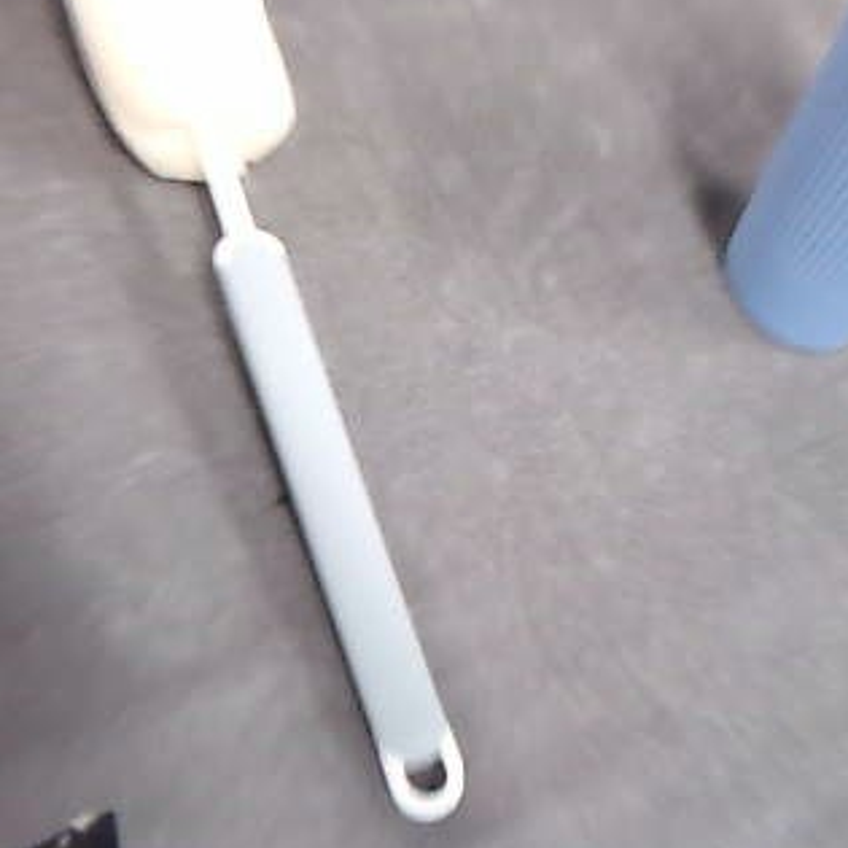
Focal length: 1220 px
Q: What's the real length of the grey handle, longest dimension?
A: 0.167 m.
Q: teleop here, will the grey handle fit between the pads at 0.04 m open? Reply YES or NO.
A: YES.
